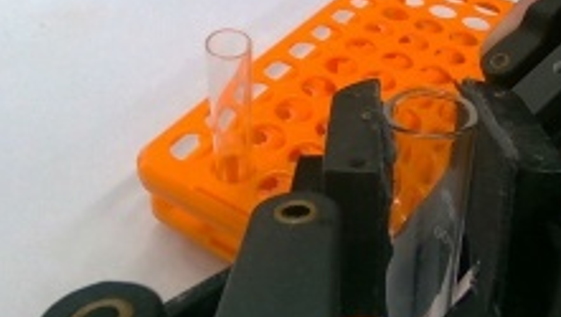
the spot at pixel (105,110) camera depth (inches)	13.2
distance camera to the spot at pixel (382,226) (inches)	3.3
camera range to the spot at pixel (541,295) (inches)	3.2
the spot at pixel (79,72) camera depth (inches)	14.2
